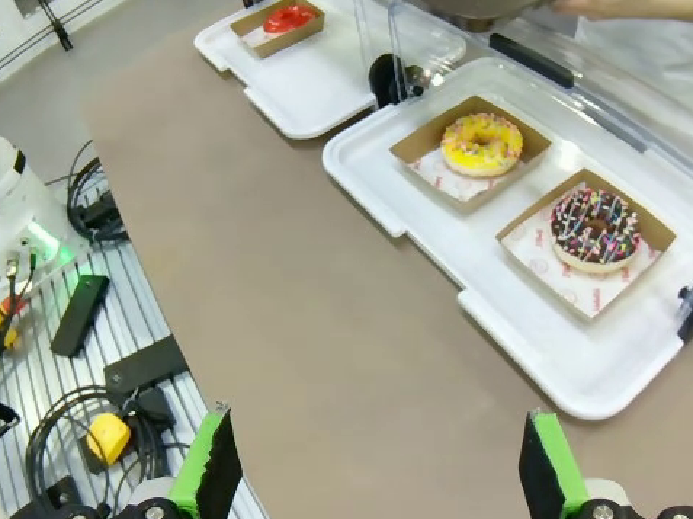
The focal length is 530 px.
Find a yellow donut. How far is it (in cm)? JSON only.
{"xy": [480, 144], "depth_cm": 58.7}
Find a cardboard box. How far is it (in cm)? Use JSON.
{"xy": [525, 239], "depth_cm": 50.9}
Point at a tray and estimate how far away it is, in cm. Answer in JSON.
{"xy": [593, 368], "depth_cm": 43.5}
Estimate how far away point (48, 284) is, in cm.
86.7
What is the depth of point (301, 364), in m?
0.510
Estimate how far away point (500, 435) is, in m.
0.430
